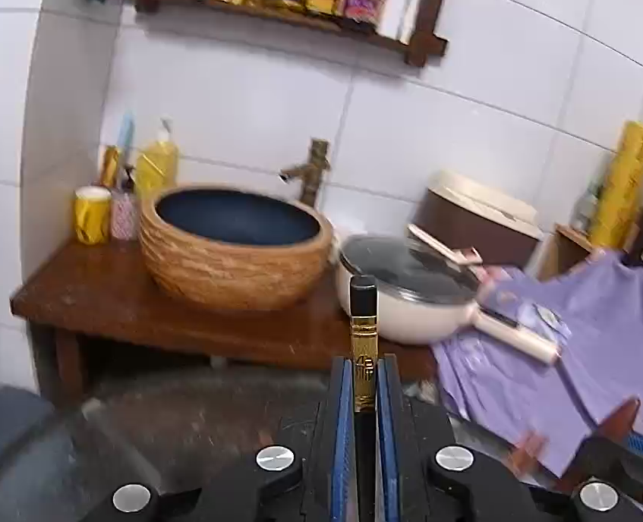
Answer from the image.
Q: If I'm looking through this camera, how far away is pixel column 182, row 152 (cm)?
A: Roughly 109.5 centimeters from the viewpoint.
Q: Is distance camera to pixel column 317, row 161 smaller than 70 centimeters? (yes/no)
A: no
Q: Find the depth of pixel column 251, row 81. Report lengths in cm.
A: The camera is 104.5 centimeters from pixel column 251, row 81.
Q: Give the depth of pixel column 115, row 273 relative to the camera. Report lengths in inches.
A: It's 34.4 inches away.
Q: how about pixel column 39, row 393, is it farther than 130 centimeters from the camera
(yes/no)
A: no
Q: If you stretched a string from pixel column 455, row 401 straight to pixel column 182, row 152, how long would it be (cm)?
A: They're about 84.0 centimeters apart.
